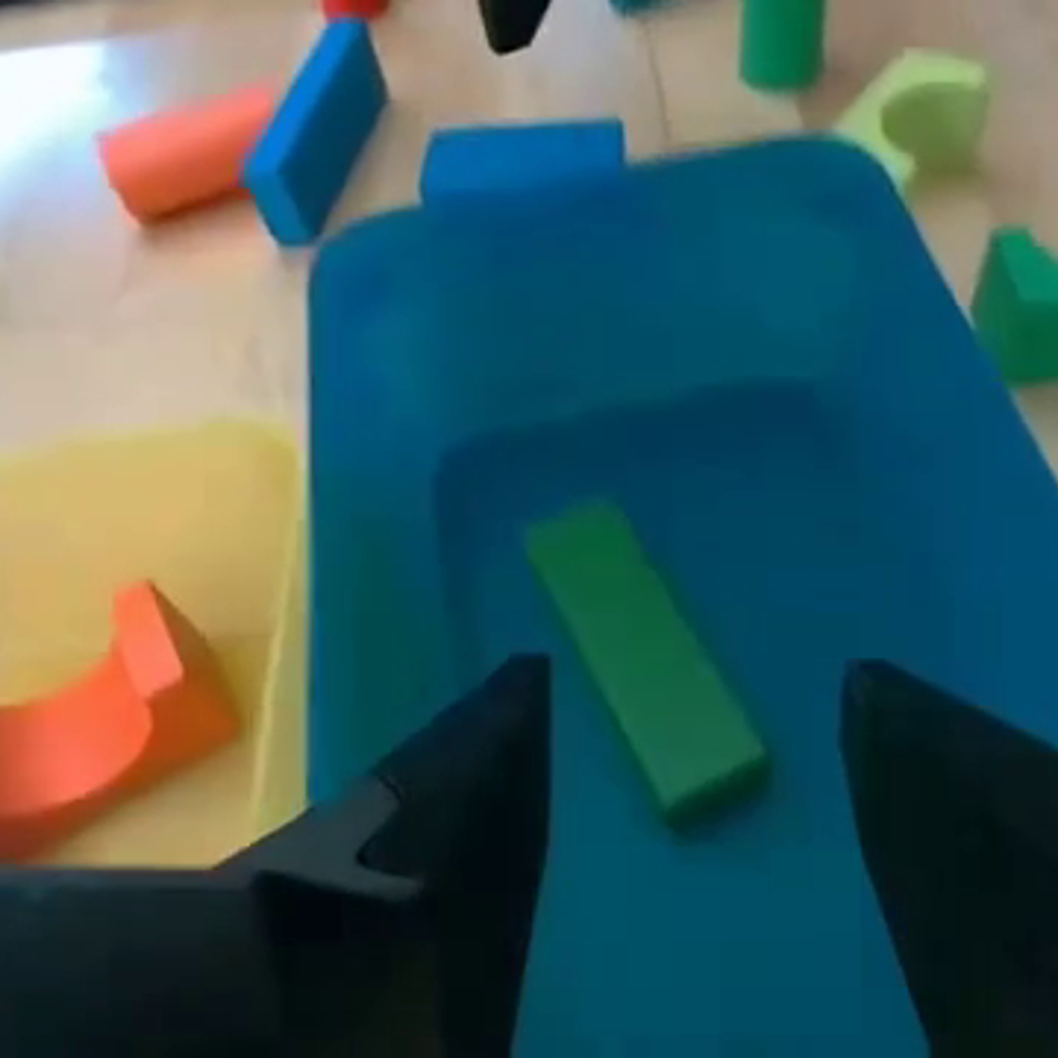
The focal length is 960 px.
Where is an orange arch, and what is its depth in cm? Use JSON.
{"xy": [7, 774], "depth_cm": 19.7}
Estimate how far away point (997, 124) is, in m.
0.312
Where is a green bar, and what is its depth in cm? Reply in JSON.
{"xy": [674, 706], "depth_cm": 19.3}
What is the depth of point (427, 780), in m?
0.074
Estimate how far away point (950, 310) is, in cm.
17.9
